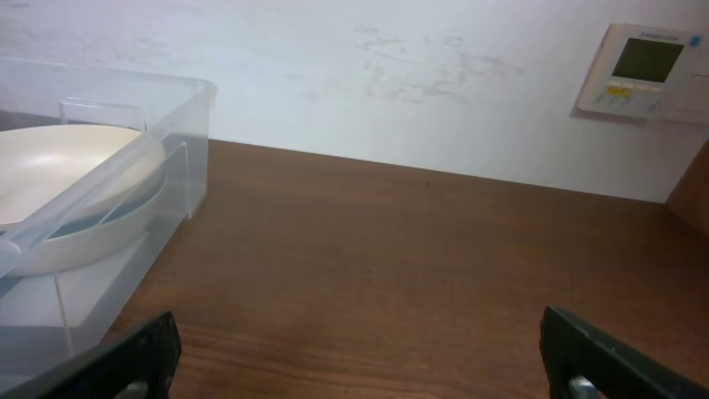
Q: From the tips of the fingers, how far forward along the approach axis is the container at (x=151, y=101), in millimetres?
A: about 355 millimetres
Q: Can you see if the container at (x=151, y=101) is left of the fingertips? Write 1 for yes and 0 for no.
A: 1
